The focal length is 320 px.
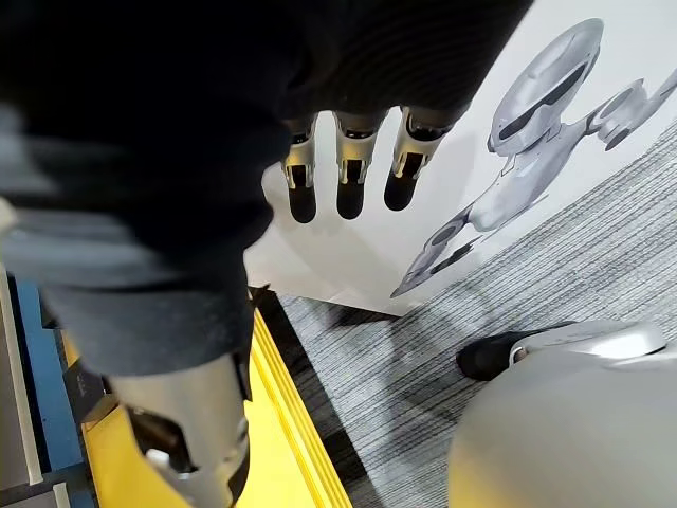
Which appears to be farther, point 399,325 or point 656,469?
point 399,325

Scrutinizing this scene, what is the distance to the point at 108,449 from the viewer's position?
1.521 ft

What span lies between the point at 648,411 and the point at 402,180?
140 millimetres

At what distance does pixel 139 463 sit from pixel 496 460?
18.40 inches

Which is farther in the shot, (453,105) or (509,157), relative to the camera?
(509,157)

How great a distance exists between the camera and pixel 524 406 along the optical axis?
0.156m

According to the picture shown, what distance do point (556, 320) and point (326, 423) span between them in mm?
454

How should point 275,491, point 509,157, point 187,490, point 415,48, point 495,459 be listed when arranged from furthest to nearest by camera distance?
point 275,491 → point 509,157 → point 495,459 → point 187,490 → point 415,48

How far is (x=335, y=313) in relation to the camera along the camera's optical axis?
0.650m

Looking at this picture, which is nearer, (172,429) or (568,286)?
(172,429)

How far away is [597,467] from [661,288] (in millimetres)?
519

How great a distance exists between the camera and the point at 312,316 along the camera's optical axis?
67.4 centimetres

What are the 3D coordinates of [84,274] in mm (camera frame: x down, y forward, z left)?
(1, 46, 35)

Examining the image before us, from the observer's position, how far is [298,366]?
0.680 metres

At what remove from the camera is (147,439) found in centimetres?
6.5

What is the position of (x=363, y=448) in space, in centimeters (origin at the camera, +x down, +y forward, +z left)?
(34.3, 60.6, -6.7)

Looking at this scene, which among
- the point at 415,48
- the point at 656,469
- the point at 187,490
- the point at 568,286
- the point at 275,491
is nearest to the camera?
the point at 415,48

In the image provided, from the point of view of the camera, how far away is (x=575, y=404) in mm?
143

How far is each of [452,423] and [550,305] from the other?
25.2 cm

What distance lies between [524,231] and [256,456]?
1.662 feet

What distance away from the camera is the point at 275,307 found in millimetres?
717

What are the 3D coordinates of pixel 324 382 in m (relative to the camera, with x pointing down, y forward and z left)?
(0.236, 0.652, 0.008)

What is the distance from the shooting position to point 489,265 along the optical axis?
1.786ft
